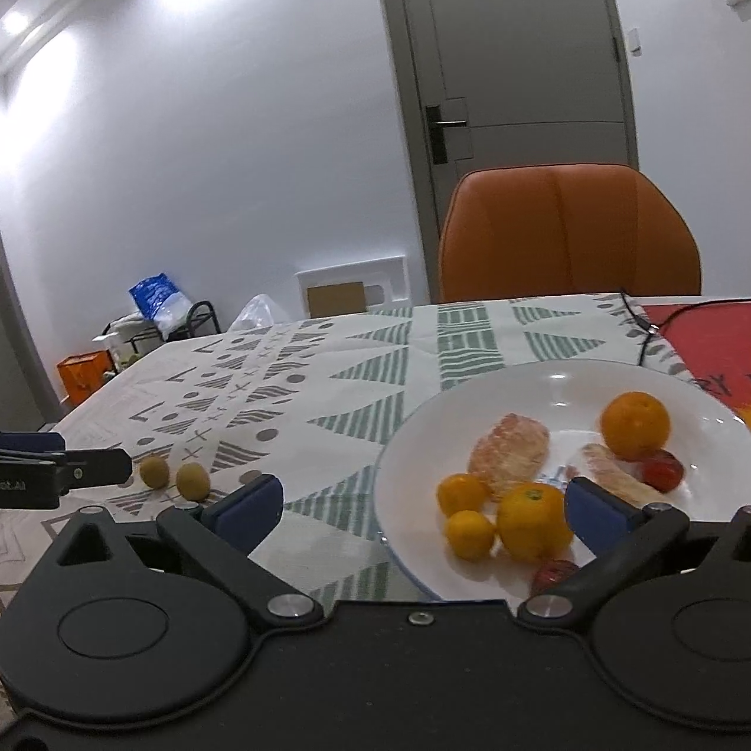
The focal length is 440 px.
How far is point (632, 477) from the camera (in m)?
0.220
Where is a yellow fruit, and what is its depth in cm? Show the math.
Location: (469, 531)
Edge pixels: (444, 526), (493, 543)
Span in the image = sqrt((493 - 444)^2 + (543 - 526)^2) = 52 px
True span: about 2.4 cm
Distance from the camera = focal length * true span / span in the image = 440 * 2.4 / 52 = 20.3 cm
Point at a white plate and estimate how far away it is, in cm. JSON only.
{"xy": [567, 395], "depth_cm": 28.1}
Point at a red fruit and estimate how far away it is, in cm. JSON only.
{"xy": [662, 472], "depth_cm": 20.5}
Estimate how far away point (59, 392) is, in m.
2.125
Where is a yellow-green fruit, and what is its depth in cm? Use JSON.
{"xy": [193, 483], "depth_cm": 26.8}
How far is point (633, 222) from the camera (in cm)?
70.1
